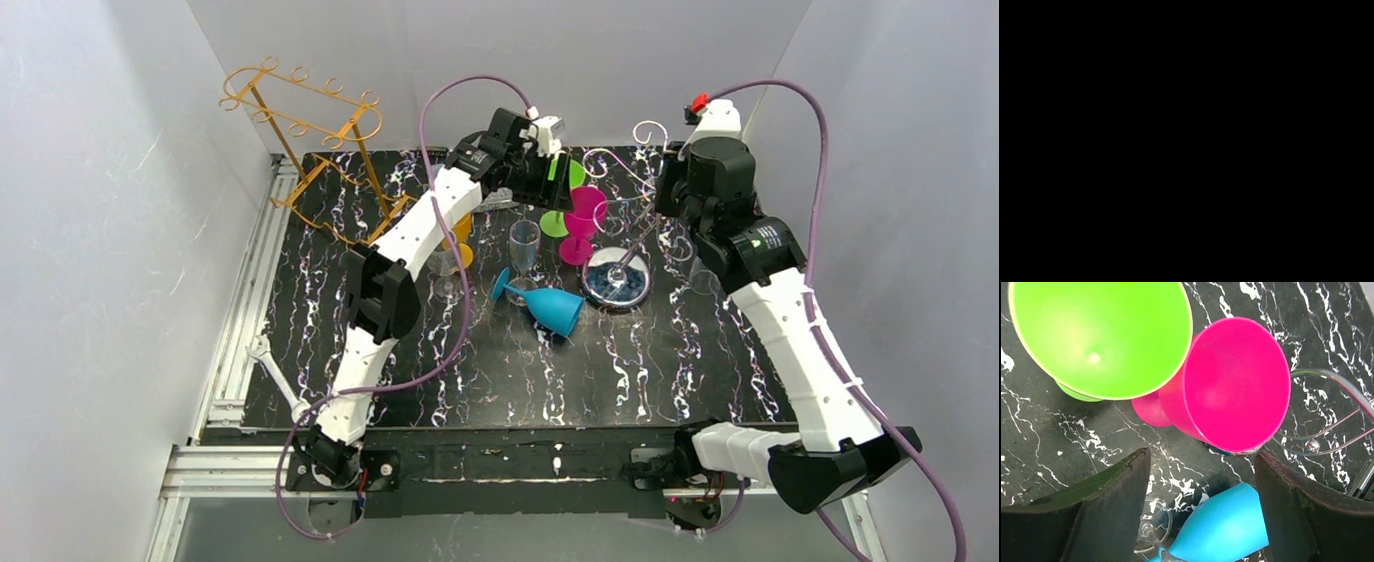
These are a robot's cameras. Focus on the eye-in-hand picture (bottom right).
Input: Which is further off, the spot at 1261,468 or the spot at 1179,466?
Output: The spot at 1179,466
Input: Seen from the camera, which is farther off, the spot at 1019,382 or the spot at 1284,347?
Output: The spot at 1284,347
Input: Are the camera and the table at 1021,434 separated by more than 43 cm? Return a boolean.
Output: False
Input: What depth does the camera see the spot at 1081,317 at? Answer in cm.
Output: 14.5 cm
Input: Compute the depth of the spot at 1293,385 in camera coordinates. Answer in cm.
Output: 39.7 cm
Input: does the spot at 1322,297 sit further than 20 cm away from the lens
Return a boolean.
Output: True
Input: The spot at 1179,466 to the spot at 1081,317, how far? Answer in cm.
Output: 21.8 cm
